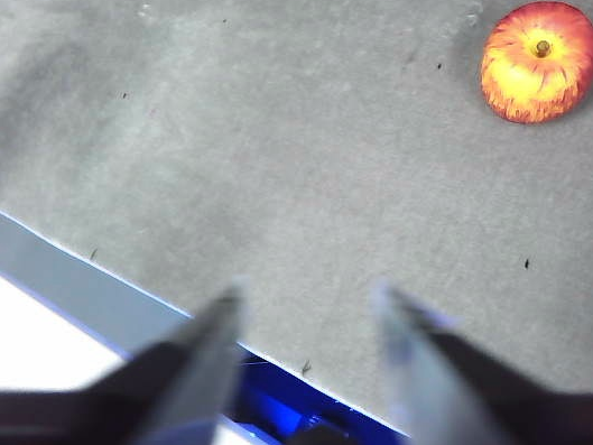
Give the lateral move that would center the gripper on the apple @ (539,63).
Something like 14 centimetres to the right.

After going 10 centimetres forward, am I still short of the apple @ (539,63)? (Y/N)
Y.

